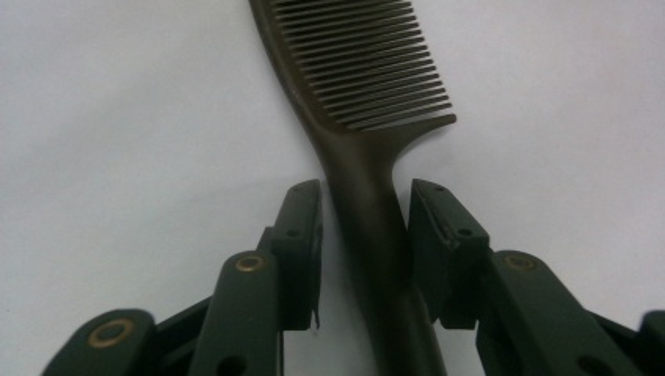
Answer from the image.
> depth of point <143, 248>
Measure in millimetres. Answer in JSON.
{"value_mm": 102}
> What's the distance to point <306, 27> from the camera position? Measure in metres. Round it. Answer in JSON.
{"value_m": 0.10}
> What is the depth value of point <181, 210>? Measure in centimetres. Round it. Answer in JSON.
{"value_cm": 10}
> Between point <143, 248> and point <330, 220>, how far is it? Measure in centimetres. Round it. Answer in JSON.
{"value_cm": 6}
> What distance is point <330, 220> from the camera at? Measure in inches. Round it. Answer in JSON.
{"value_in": 4}
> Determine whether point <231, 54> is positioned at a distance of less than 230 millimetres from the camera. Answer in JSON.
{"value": true}
